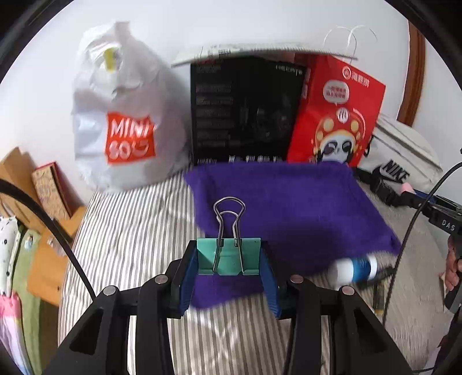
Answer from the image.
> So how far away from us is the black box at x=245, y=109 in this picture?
29.3 cm
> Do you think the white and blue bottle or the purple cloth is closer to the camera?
The white and blue bottle
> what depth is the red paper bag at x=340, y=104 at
27.6 cm
